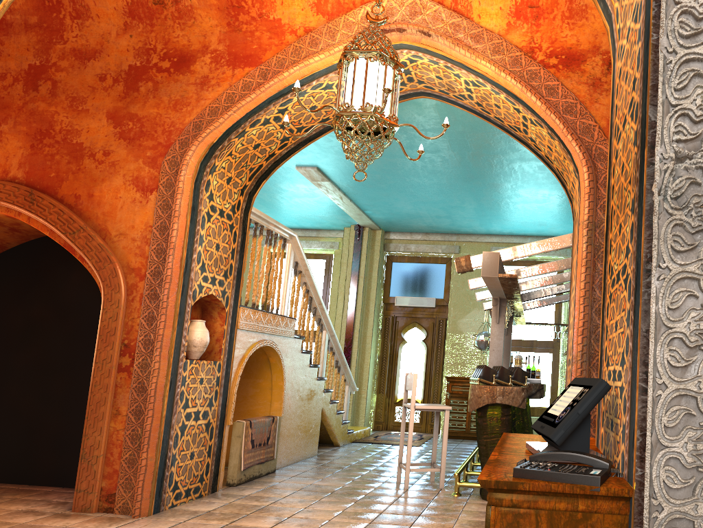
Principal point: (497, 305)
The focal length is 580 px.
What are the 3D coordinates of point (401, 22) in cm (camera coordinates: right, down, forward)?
(-87, -257, 530)

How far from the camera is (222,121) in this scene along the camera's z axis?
5.35 meters

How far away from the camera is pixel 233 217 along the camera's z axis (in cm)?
617

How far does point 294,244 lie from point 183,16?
306 centimetres

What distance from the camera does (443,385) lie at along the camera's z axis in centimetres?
1280

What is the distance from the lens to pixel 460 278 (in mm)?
13028

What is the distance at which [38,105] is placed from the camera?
18.4 feet

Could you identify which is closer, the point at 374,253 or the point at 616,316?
the point at 616,316

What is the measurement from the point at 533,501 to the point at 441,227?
36.6 feet

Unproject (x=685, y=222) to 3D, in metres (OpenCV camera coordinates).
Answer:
(0.56, -0.24, 1.71)

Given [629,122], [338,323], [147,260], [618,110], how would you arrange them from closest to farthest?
[629,122] → [618,110] → [147,260] → [338,323]

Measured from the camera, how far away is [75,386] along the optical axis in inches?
239

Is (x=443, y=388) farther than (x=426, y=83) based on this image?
Yes

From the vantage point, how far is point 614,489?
1.73m

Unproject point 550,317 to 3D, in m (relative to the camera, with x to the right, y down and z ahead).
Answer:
(1.28, 0.26, 12.89)

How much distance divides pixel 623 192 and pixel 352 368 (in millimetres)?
10785

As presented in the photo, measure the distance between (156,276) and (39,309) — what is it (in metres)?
2.03

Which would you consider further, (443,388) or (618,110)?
(443,388)

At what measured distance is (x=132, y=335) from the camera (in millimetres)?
5251

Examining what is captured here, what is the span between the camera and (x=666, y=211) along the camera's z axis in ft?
5.61

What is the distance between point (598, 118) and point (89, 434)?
5.23m

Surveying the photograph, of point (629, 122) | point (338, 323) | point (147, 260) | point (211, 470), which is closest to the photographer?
point (629, 122)

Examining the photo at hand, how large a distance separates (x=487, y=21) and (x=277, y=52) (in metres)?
1.99
